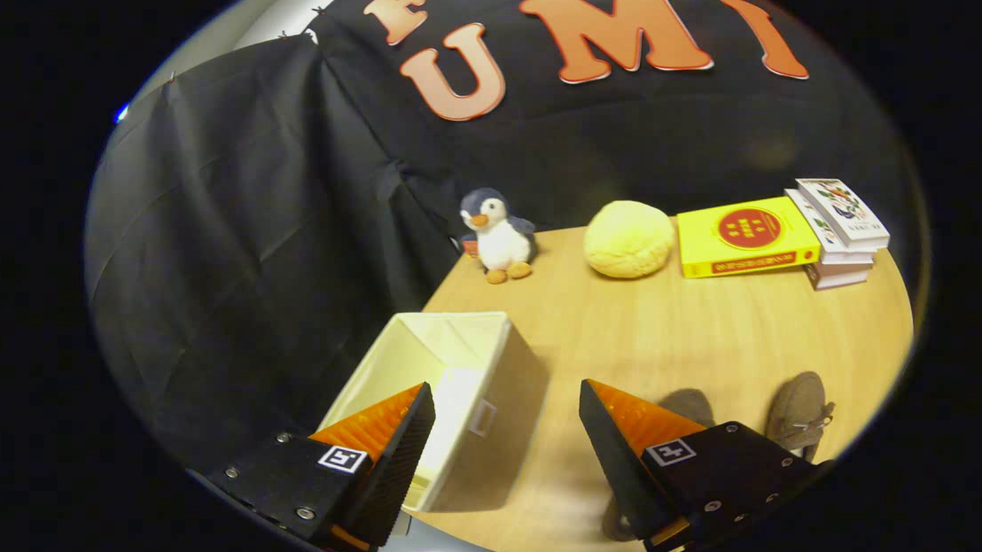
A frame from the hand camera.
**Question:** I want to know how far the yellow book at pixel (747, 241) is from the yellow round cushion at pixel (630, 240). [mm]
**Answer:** 224 millimetres.

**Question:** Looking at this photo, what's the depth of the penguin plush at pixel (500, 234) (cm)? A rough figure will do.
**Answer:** 62 centimetres.

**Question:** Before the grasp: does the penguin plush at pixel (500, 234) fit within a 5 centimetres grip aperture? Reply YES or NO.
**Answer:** NO.

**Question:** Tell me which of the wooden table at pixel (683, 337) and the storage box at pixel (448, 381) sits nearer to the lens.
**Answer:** The wooden table.

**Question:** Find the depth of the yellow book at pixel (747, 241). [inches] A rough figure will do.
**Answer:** 15 inches.

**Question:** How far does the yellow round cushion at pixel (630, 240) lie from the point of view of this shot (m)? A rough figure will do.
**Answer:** 0.45 metres.

